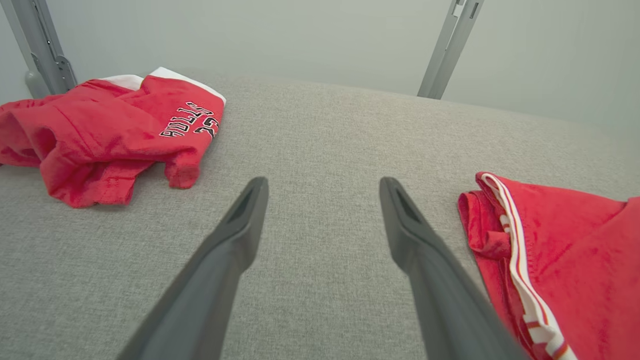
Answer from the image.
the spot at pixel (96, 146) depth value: 200 millimeters
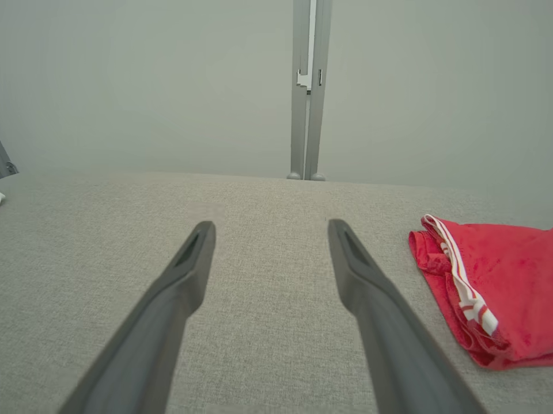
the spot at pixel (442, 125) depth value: 686 millimeters
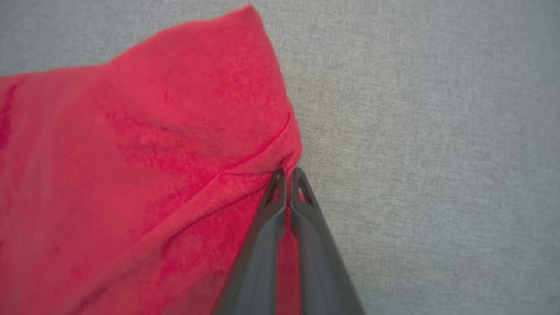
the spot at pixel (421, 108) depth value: 145 millimeters
